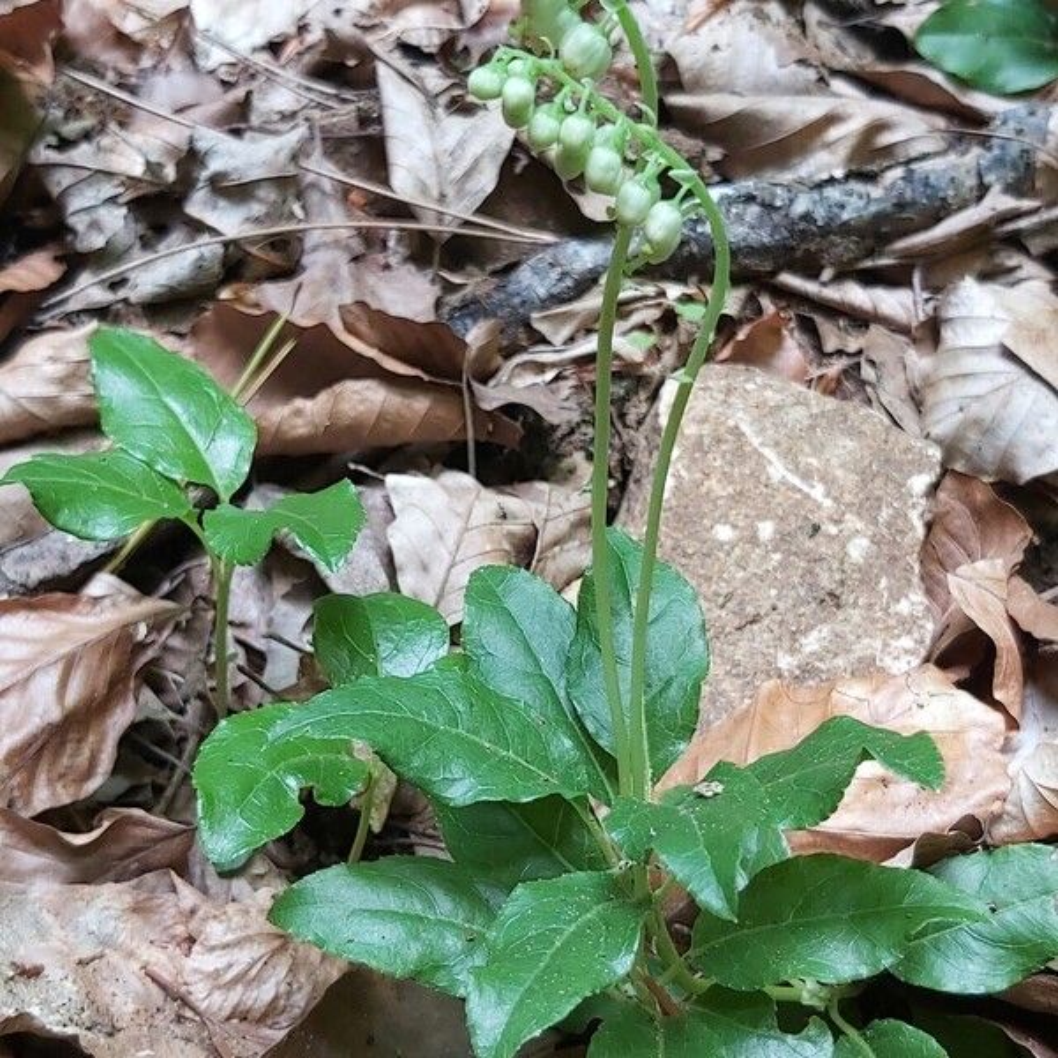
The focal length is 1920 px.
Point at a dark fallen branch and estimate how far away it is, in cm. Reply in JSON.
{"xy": [789, 223], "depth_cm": 41.1}
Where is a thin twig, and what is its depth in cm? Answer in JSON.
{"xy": [258, 235], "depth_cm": 40.3}
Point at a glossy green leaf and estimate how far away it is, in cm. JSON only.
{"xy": [443, 734], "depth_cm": 26.6}
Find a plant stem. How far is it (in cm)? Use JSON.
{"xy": [660, 484], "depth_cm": 25.8}
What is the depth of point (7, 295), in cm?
38.2
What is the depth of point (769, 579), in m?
0.34
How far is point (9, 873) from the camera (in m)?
0.29
